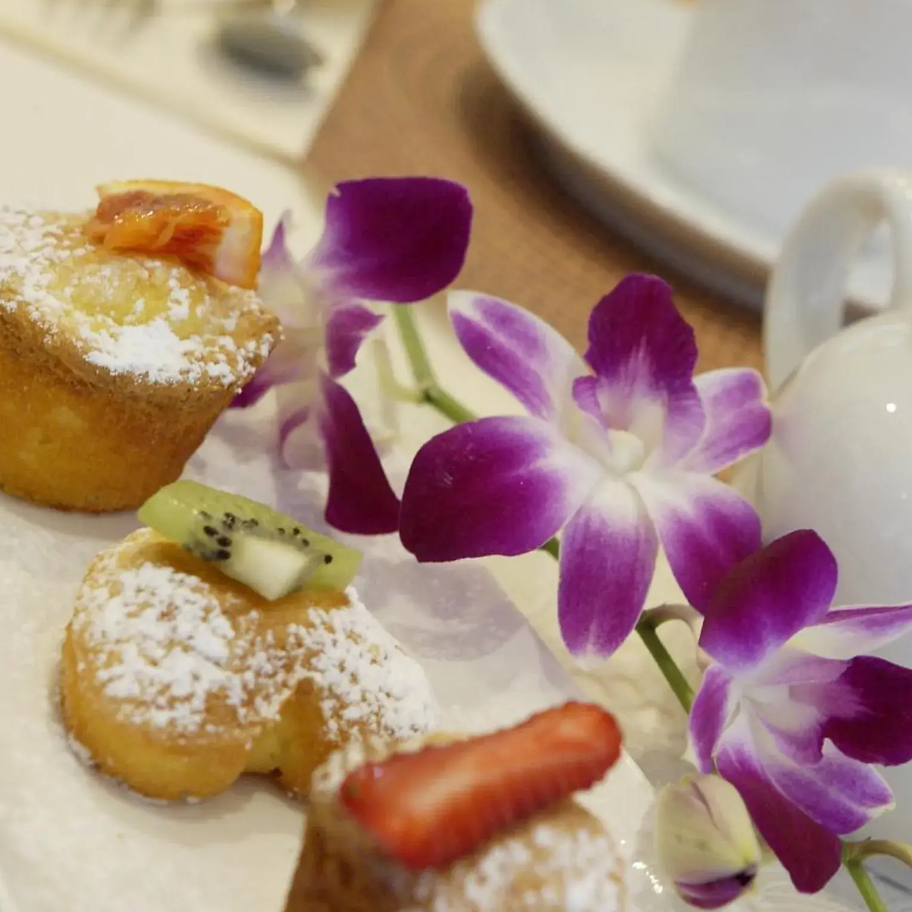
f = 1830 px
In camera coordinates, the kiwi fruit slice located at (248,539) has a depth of 25.5 cm.
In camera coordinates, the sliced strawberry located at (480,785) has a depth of 21.2 cm.
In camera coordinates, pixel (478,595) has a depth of 29.5 cm.
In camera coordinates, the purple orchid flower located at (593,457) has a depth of 28.5 cm.
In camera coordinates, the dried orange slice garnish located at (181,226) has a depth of 28.0 cm.
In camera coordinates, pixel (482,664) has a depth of 28.4 cm.
